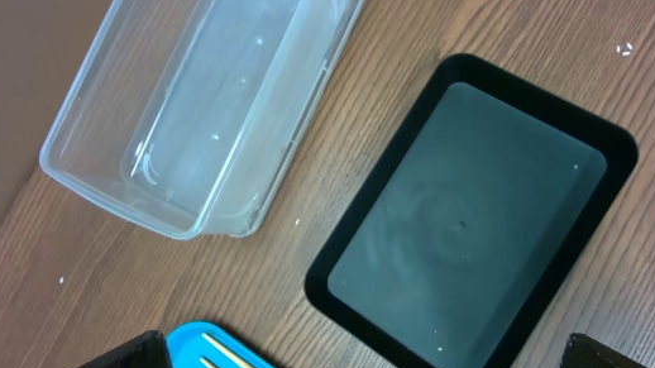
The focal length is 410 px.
**Question:** If the gripper were to line up with the chopstick seen at [219, 345], would it shift left or right?
**Answer:** left

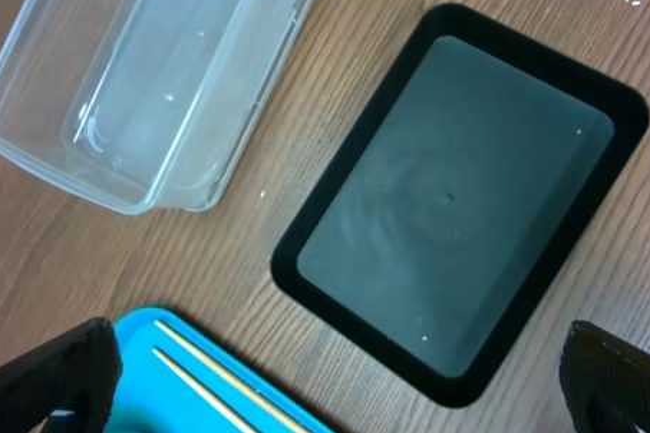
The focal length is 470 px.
**Question:** If the gripper were to line up with the chopstick seen at [174, 334], would it shift left or right?
**Answer:** left

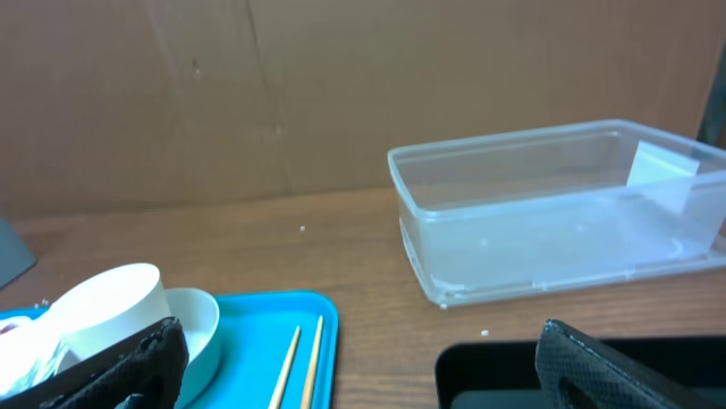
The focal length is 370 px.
**Question:** If the gripper were to line up with the chopstick seen at [280, 382], would it shift left or right?
**Answer:** left

